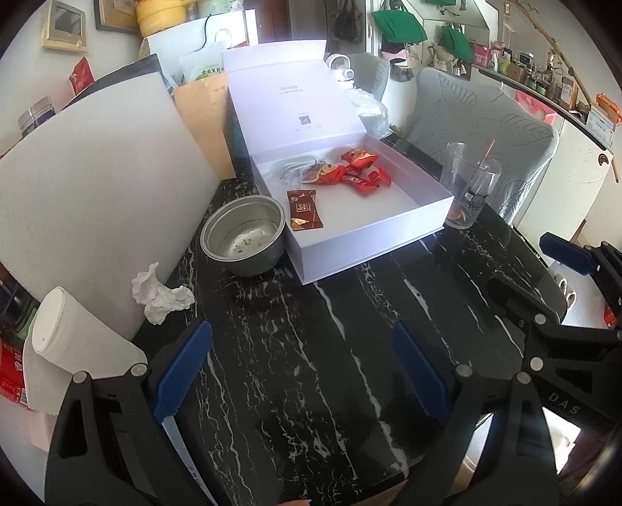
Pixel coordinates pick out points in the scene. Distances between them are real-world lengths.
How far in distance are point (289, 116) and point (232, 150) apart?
13.6 centimetres

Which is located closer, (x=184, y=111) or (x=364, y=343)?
(x=364, y=343)

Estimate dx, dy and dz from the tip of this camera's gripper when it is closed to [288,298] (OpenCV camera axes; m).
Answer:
(-0.016, 0.017, 0.123)

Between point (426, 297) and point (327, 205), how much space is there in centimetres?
19.1

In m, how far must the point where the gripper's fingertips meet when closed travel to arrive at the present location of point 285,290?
0.132

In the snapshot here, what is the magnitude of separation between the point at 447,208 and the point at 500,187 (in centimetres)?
31.2

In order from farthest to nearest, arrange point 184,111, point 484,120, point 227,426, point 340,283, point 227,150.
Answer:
point 484,120 → point 227,150 → point 184,111 → point 340,283 → point 227,426

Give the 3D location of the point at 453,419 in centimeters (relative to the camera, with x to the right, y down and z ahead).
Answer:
(4.1, 4.7, 4.4)

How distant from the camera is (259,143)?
361mm

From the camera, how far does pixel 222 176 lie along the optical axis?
0.409 metres

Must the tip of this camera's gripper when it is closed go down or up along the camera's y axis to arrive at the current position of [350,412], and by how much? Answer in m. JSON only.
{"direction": "down", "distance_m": 0.107}

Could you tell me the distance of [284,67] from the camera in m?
0.393

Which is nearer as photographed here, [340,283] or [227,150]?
[340,283]

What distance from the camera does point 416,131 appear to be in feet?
1.896

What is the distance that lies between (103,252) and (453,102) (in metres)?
0.783

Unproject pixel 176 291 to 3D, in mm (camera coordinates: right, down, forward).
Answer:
(-138, 45, 232)

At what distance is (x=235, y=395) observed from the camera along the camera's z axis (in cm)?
18.6

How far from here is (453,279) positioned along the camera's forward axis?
0.251 meters

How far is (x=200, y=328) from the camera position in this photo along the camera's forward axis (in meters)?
0.098

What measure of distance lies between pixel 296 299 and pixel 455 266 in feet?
0.683

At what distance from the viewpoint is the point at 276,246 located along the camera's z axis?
239 mm

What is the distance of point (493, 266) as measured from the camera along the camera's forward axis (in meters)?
0.256

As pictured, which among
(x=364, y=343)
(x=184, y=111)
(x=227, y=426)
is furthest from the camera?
(x=184, y=111)

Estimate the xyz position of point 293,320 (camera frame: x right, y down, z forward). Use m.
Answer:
(-0.009, 0.071, 0.236)

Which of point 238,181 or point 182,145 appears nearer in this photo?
point 182,145

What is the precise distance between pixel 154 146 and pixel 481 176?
0.423m

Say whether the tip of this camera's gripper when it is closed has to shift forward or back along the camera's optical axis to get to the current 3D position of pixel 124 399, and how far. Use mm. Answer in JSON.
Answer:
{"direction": "back", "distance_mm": 83}
